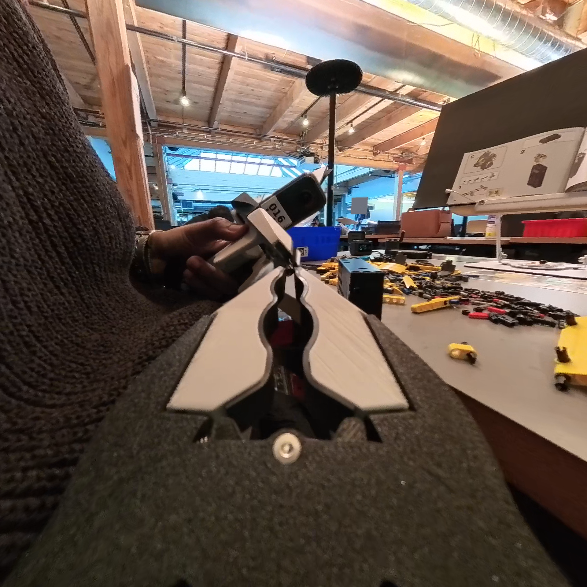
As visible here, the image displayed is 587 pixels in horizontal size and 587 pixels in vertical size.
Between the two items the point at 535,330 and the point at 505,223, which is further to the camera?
the point at 505,223

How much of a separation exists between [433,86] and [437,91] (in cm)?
9.8

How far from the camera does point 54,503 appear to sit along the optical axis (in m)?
0.060

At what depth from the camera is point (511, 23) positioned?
2.286 metres

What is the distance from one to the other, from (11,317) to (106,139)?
638.2cm

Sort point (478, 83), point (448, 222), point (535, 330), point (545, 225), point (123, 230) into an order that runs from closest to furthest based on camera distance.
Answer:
1. point (123, 230)
2. point (535, 330)
3. point (545, 225)
4. point (448, 222)
5. point (478, 83)

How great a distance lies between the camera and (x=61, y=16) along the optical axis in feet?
9.574

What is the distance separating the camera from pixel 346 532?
4.1 cm

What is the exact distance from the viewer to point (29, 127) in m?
0.110

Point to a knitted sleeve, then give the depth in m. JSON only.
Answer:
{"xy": [63, 285], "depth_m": 0.112}

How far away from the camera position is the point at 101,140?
15.364 ft

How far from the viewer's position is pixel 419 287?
367 mm

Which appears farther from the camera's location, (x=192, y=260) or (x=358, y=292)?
(x=192, y=260)

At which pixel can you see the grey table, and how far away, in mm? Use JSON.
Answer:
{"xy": [445, 365], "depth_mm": 159}

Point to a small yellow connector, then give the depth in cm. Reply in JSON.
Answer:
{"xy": [461, 351], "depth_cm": 16.4}

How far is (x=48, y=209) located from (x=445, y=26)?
3902mm

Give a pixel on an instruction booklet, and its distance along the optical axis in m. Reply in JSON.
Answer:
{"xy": [513, 165], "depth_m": 0.489}

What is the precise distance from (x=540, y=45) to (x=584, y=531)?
435.2cm

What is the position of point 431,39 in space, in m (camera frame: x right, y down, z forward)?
(1.507, -2.778, 2.694)

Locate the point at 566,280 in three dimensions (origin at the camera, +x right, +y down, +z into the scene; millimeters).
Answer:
(457, -22, 413)

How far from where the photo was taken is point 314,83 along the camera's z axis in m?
1.802

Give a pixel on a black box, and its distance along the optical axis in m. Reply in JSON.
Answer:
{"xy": [359, 285], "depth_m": 0.177}
